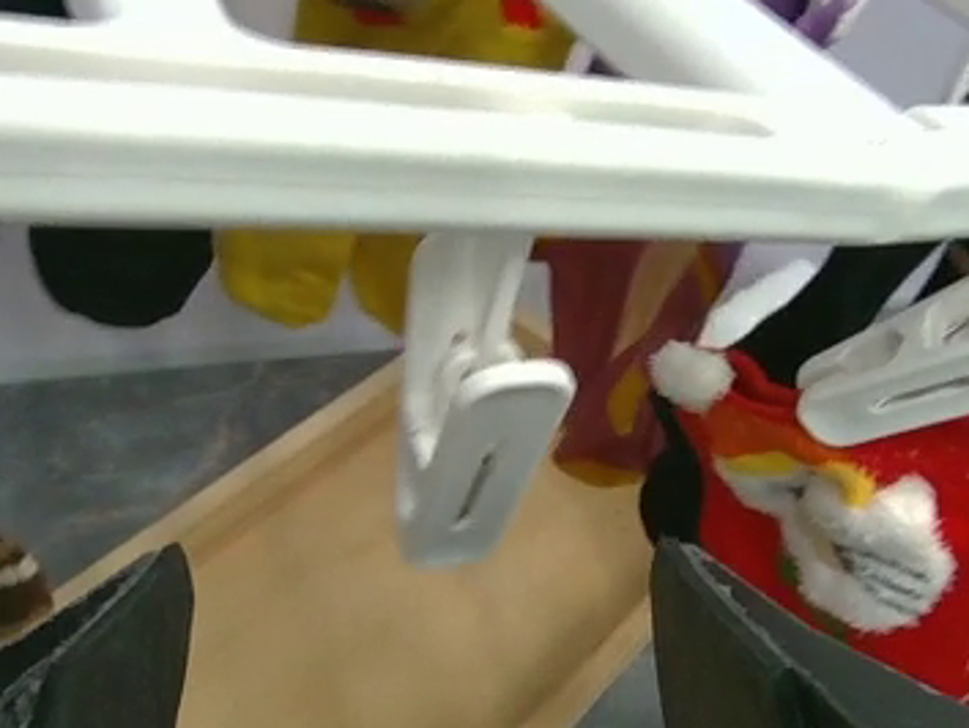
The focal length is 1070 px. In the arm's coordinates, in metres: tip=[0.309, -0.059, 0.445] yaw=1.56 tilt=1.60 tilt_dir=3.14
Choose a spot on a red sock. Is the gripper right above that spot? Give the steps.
Red sock: pixel (828, 543)
Where the gripper would land: (419, 570)
Offset right in the picture ≈ 0.091 m
Offset up in the picture ≈ 0.047 m
Picture right, in the arm's axes = (cos(yaw), sin(yaw)) = (cos(1.56), sin(1.56)) = (0.011, 1.000)
Picture up, in the arm's axes = (-sin(yaw), cos(yaw)) = (-1.000, 0.011)
Move = offset right × picture right + offset up × picture up = 0.091 × (0.011, 1.000) + 0.047 × (-1.000, 0.011) = (-0.046, 0.092) m
Target = tip + move = (0.309, -0.059) + (-0.046, 0.092) = (0.263, 0.033) m
Distance to move = √((-0.046)² + 0.092²) = 0.103 m
Lined up (within 0.02 m)? 0.103 ≥ 0.02, so no
